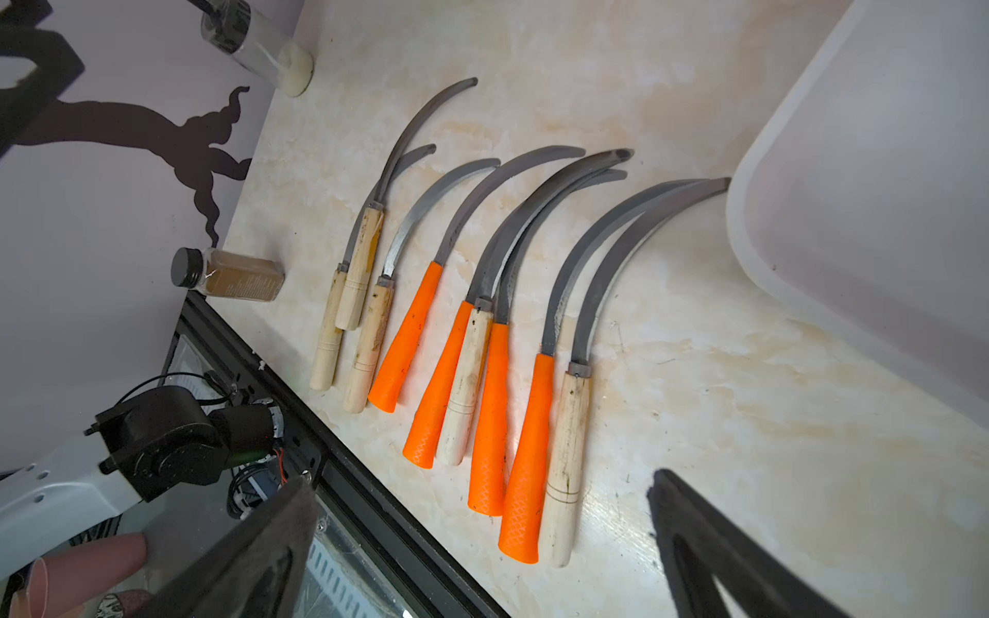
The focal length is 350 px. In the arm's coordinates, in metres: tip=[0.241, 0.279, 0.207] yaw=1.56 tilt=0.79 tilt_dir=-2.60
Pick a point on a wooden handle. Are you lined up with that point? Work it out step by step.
Wooden handle: at (561, 509)
Where the gripper would land if lowered vertically: (605, 416)
Gap right in the picture ≈ -0.033 m
Gap up in the picture ≈ -0.062 m
Picture right, in the arm's axes = (cos(yaw), sin(yaw)) = (cos(1.56), sin(1.56)) = (0.011, 1.000)
Picture up, in the arm's axes = (-sin(yaw), cos(yaw)) = (-1.000, 0.011)
Move = gap right · picture right + gap up · picture up = -0.033 · (0.011, 1.000) + (-0.062) · (-1.000, 0.011) = (0.062, -0.034) m
Target = tip + move = (0.241, 0.279) + (0.062, -0.034) = (0.303, 0.245) m
Length of the move = √(0.062² + (-0.034)²) = 0.071 m
Lined up (within 0.02 m)? 0.071 ≥ 0.02, so no
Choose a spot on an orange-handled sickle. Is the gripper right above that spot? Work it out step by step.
Orange-handled sickle: at (486, 498)
Where the gripper would land if lowered vertically: (605, 416)
Gap right in the picture ≈ -0.096 m
Gap up in the picture ≈ -0.065 m
Picture right, in the arm's axes = (cos(yaw), sin(yaw)) = (cos(1.56), sin(1.56)) = (0.011, 1.000)
Picture up, in the arm's axes = (-sin(yaw), cos(yaw)) = (-1.000, 0.011)
Move = gap right · picture right + gap up · picture up = -0.096 · (0.011, 1.000) + (-0.065) · (-1.000, 0.011) = (0.064, -0.097) m
Target = tip + move = (0.241, 0.279) + (0.064, -0.097) = (0.305, 0.182) m
Length of the move = √(0.064² + (-0.097)²) = 0.116 m
Lined up (within 0.02 m)? 0.116 ≥ 0.02, so no
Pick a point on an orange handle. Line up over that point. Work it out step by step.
Orange handle: at (396, 363)
Where the gripper would land if lowered vertically: (605, 416)
Gap right in the picture ≈ -0.193 m
Gap up in the picture ≈ 0.037 m
Picture right, in the arm's axes = (cos(yaw), sin(yaw)) = (cos(1.56), sin(1.56)) = (0.011, 1.000)
Picture up, in the arm's axes = (-sin(yaw), cos(yaw)) = (-1.000, 0.011)
Move = gap right · picture right + gap up · picture up = -0.193 · (0.011, 1.000) + 0.037 · (-1.000, 0.011) = (-0.039, -0.193) m
Target = tip + move = (0.241, 0.279) + (-0.039, -0.193) = (0.202, 0.086) m
Length of the move = √((-0.039)² + (-0.193)²) = 0.197 m
Lined up already (within 0.02 m)? 0.197 ≥ 0.02, so no
